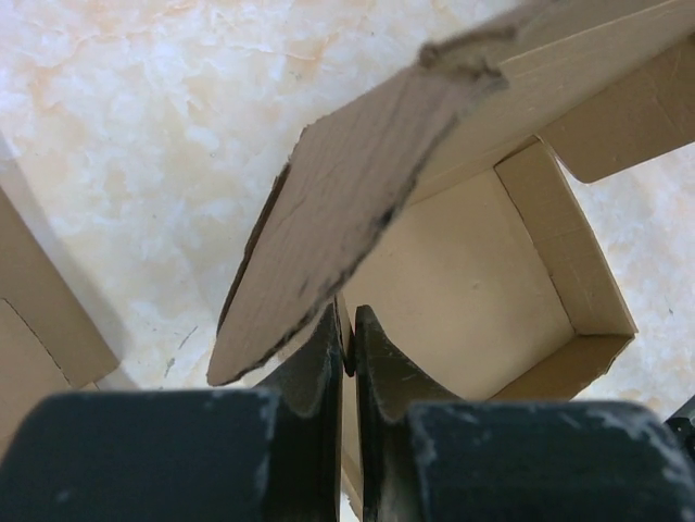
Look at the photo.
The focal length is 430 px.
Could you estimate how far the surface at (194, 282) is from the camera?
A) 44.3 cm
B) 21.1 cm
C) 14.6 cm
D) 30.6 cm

D

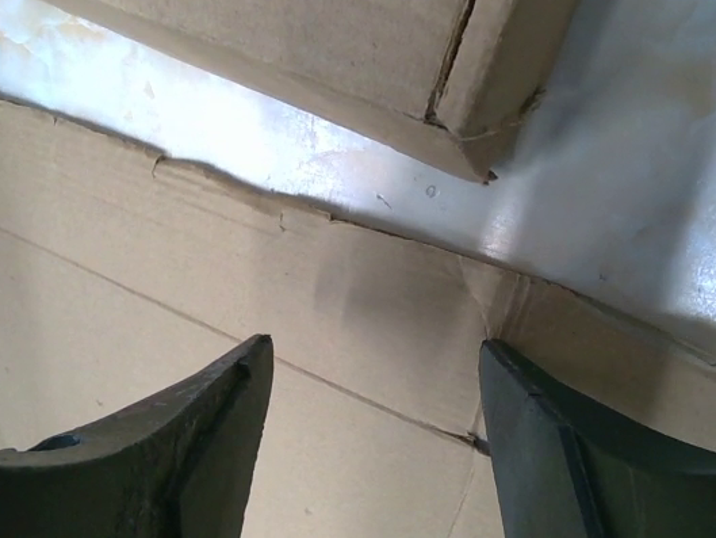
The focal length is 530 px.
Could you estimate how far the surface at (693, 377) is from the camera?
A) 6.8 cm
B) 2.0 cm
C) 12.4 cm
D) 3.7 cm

C

